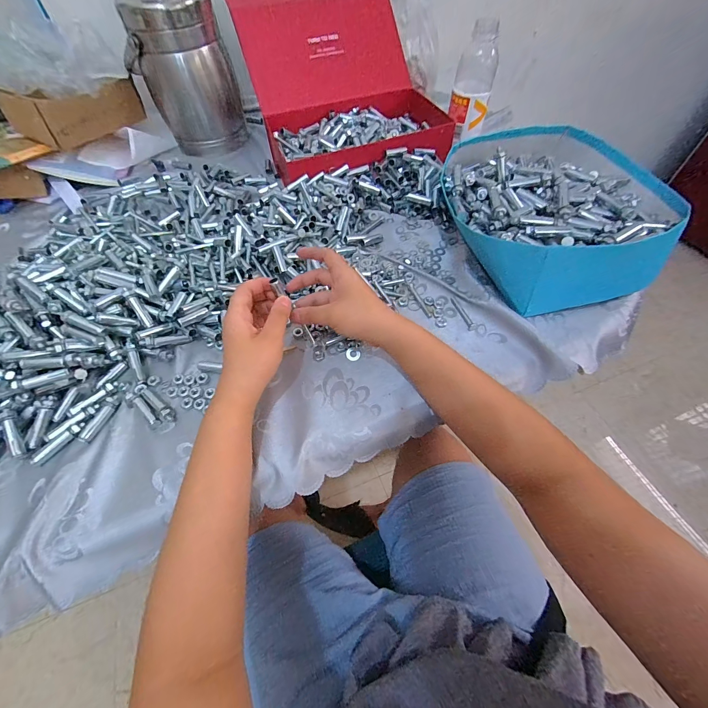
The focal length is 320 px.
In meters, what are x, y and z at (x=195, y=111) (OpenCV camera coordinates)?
(-0.304, -0.468, 0.620)

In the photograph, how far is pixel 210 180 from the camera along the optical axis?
581 mm

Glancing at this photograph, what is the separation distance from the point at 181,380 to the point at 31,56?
0.602 meters

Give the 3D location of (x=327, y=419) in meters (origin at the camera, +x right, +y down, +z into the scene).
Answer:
(-0.029, 0.071, 0.351)

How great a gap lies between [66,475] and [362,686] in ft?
1.208

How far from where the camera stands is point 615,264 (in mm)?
395

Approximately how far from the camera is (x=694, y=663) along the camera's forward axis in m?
0.207

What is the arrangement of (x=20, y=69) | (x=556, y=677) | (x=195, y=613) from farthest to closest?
(x=20, y=69) > (x=556, y=677) > (x=195, y=613)

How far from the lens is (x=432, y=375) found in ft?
1.050

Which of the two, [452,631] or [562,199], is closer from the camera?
[452,631]

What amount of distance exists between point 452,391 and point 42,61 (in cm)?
81.0

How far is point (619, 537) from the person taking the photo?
24.9 centimetres

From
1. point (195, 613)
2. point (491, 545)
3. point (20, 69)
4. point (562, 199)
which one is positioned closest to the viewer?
point (195, 613)

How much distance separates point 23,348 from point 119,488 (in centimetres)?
19.7

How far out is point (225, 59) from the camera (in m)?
0.593

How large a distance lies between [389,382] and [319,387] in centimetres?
8.1

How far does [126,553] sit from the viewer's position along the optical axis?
1.003 feet

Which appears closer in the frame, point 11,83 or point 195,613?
point 195,613

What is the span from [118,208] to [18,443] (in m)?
0.418

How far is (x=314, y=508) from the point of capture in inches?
37.25

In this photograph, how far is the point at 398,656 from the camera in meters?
0.339

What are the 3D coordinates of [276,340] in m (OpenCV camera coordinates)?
(-0.077, -0.013, 0.317)
